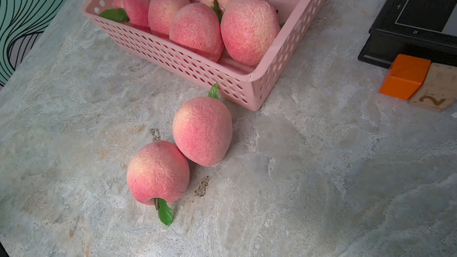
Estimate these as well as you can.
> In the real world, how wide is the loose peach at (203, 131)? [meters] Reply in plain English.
Measured across, the loose peach at (203, 131) comes to 0.072 m.
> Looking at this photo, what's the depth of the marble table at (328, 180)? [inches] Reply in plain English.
The camera sees the marble table at (328, 180) at a depth of 9.1 in.
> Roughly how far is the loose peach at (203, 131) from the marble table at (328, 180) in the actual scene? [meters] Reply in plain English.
The vector from the loose peach at (203, 131) to the marble table at (328, 180) has a length of 0.149 m.
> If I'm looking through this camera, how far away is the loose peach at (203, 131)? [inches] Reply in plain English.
The distance between the lens and the loose peach at (203, 131) is 8.9 in.
